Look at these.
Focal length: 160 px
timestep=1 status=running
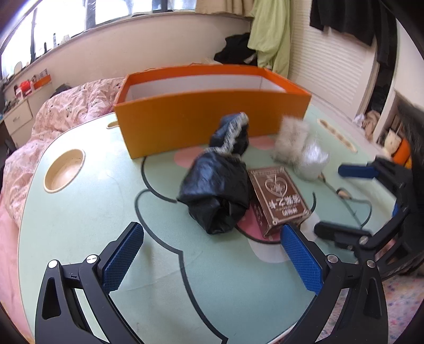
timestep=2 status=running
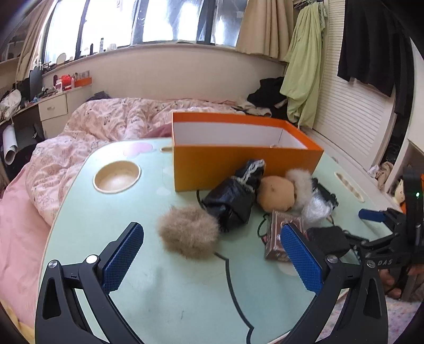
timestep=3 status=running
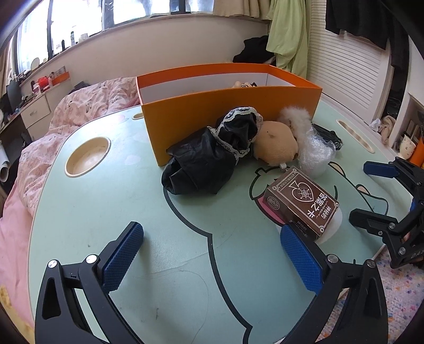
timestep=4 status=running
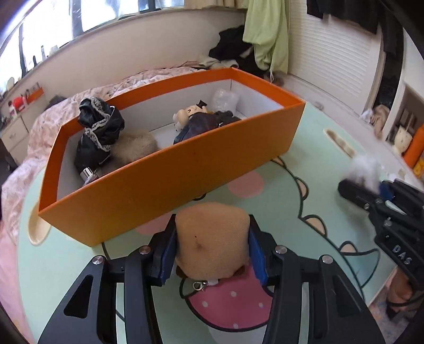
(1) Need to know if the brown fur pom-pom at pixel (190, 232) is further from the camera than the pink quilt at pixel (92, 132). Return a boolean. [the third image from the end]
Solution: false
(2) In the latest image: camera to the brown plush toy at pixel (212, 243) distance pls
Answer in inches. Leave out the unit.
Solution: 3.6
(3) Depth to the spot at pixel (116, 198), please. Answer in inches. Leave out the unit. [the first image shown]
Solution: 5.3
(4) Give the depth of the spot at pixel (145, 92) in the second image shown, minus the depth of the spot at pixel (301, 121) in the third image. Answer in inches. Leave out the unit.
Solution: 42.4
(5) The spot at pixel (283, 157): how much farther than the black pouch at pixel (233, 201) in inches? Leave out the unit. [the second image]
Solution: 1.9
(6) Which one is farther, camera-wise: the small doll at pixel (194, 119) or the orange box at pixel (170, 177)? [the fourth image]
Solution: small doll
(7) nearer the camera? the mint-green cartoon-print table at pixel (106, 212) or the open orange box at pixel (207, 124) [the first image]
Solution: mint-green cartoon-print table
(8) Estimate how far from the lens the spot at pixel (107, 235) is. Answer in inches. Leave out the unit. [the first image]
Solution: 4.3
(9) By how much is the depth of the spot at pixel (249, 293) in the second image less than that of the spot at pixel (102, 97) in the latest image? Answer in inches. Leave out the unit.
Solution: 21.7
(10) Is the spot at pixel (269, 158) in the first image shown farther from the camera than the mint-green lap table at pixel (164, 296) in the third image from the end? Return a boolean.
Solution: true
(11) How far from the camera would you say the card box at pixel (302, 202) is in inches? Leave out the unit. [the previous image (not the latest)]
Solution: 4.1
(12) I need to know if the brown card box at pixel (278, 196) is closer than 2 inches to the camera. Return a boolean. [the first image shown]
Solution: false
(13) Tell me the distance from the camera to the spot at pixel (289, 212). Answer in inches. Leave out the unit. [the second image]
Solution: 7.9
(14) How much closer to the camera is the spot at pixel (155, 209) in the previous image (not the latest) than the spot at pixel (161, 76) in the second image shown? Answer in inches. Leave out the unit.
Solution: 41.2
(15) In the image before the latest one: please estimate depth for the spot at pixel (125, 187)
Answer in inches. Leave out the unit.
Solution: 5.5
